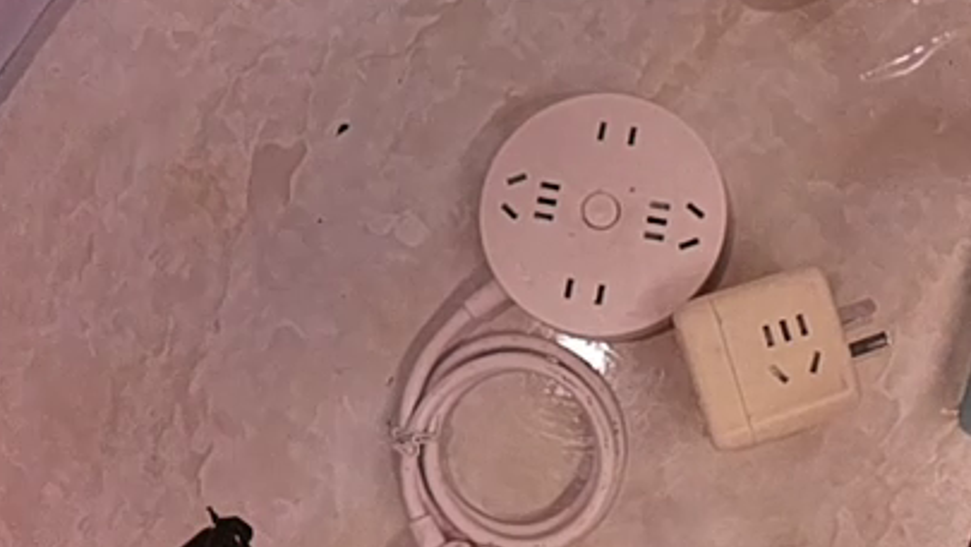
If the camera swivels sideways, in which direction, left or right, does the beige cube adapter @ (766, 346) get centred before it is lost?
right

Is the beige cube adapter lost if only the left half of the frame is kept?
yes

